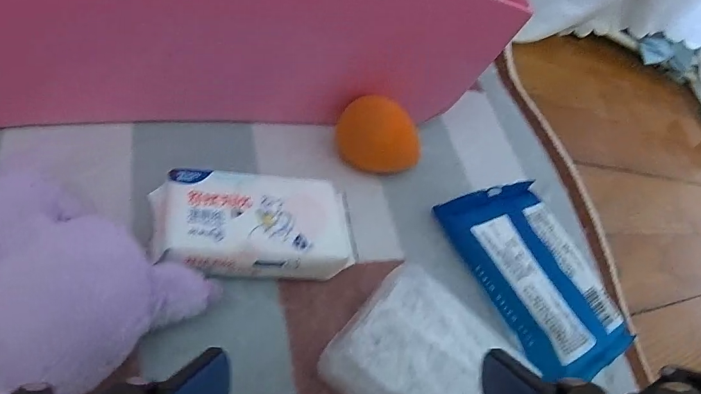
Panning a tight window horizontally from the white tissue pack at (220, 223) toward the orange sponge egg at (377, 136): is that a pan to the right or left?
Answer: right
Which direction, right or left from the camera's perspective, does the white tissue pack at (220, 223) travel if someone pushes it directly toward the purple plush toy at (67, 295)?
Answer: left
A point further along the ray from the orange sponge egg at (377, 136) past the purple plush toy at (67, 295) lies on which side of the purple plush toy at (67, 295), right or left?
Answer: left
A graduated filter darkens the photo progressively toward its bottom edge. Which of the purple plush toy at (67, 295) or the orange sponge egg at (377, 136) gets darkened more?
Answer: the purple plush toy
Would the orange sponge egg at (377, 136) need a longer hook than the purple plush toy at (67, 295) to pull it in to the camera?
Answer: yes
